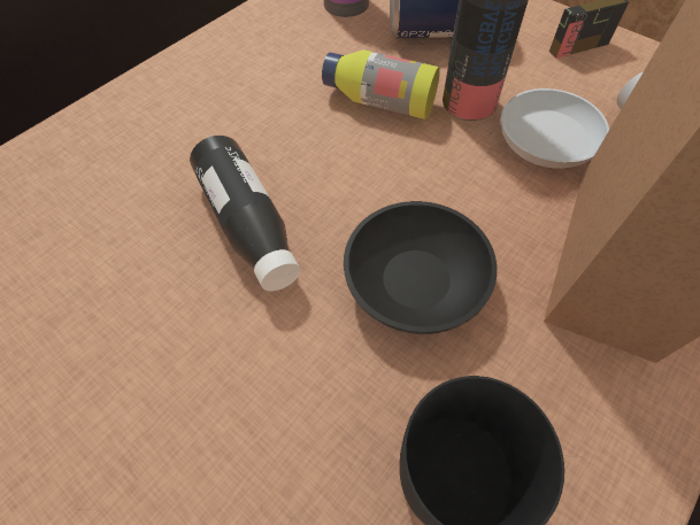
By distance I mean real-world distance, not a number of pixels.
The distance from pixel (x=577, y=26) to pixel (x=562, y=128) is 12.0 cm.
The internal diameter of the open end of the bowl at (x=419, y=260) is 10.2 cm.
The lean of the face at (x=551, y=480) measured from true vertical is 0°.
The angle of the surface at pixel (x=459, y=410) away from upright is 4°.
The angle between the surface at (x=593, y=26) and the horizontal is 90°.
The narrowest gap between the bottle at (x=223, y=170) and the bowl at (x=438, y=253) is 3.2 cm.
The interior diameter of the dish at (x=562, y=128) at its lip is 9.0 cm.
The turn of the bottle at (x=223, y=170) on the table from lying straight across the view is 62°.
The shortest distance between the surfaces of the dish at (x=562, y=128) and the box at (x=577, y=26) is 7.7 cm.
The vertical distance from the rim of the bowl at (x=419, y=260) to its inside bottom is 2.5 cm.
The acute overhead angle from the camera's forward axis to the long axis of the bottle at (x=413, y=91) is 65°.
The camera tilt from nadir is 32°.
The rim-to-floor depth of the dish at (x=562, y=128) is 1.6 cm.
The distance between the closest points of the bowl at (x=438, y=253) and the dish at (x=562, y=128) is 9.7 cm.
